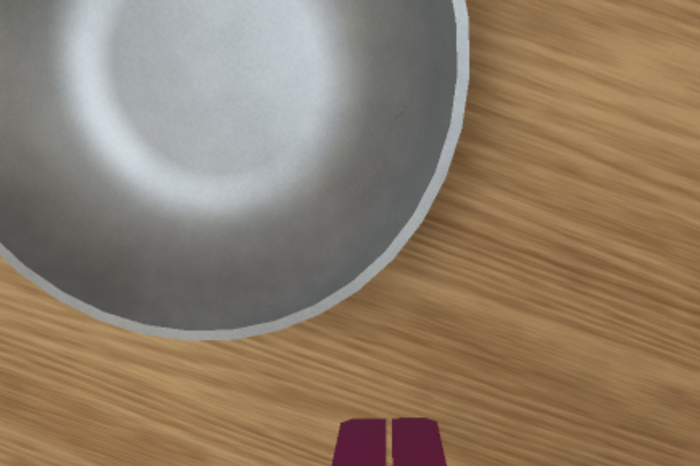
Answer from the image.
closest to claw, pixel 52,395 or the bowl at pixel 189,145	the bowl
pixel 304,282 distance from fingertips	90 mm
